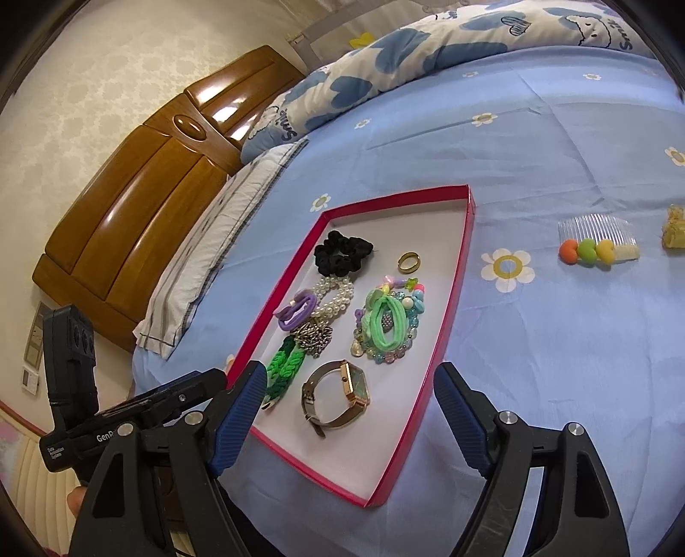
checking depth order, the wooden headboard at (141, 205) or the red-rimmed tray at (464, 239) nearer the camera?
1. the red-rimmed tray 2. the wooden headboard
1.
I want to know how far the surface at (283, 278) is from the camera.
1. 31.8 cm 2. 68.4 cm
1.
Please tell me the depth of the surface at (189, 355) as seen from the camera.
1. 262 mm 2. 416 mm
2.
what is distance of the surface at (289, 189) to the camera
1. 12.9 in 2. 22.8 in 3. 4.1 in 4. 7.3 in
2.
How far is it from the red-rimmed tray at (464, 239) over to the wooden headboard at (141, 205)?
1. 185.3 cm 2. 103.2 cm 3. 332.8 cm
2.
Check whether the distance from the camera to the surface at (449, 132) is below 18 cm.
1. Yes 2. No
2.
